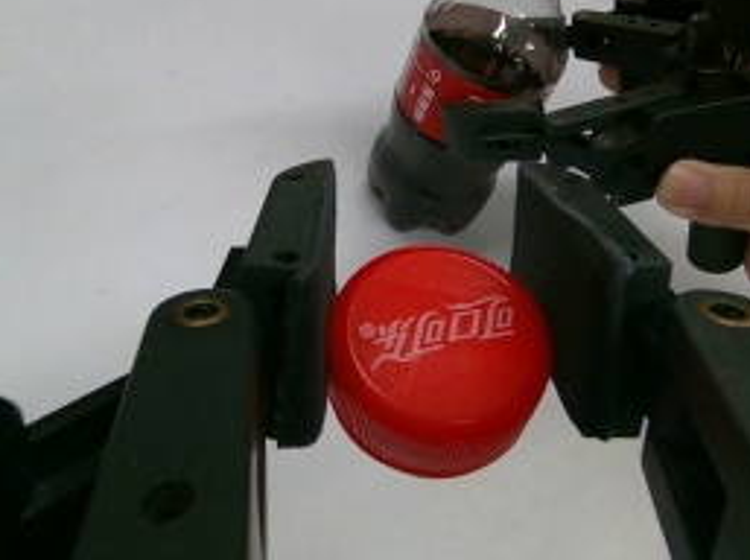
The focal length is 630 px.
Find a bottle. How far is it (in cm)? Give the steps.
Position in the image: (488, 56)
Edge pixels: (420, 25), (543, 98)
Span in the image = √((543 − 420)² + (98 − 25)²) = 143 px
True span ≈ 5.7 cm
Depth = focal length × true span ÷ span in the image = 630 × 5.7 ÷ 143 = 25.1 cm
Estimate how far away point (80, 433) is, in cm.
6.9
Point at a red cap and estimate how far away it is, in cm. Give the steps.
Position in the image: (439, 342)
Edge pixels: (331, 363), (550, 363)
Span in the image = 550 − 331 = 219 px
True span ≈ 3.0 cm
Depth = focal length × true span ÷ span in the image = 630 × 3.0 ÷ 219 = 8.6 cm
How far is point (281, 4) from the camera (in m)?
0.401
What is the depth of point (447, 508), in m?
0.234
